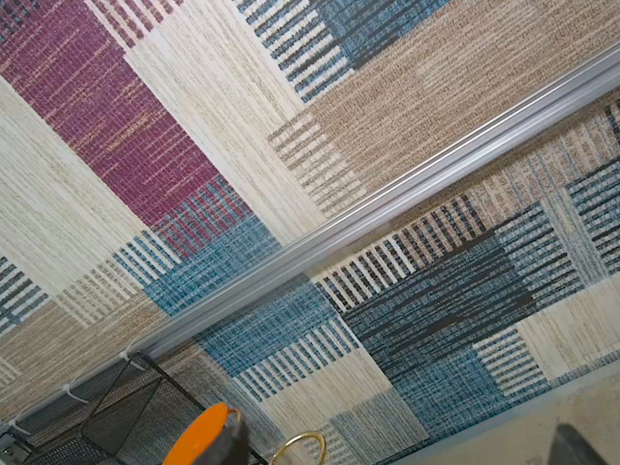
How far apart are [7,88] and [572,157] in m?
0.676

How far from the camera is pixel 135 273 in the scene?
67.5 cm

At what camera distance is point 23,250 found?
0.690 meters

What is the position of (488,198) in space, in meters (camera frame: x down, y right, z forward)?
(-0.040, 0.231, 0.517)

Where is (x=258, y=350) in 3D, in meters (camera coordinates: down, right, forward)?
(0.169, -0.071, 0.703)

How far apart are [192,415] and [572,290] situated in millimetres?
636

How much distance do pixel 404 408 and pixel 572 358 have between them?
10.65 inches

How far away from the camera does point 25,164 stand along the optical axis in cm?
62.3

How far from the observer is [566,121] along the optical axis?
17.84 inches

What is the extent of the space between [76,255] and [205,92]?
305mm

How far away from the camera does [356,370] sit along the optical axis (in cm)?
68.0

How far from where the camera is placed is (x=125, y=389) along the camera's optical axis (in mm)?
687

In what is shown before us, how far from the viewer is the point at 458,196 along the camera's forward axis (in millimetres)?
526

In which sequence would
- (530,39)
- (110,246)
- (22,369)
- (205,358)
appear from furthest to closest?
(22,369), (205,358), (110,246), (530,39)

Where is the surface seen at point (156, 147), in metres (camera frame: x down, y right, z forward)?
(-0.099, -0.181, 0.577)

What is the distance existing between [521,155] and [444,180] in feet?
0.450

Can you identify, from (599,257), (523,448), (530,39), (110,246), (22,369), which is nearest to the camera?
(530,39)

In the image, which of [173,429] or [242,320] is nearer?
[242,320]

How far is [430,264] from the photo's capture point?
0.575 m

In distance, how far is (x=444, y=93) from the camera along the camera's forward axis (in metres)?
0.472

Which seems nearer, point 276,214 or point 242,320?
point 276,214

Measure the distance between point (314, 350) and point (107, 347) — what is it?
32.0 centimetres

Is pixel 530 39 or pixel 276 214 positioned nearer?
pixel 530 39
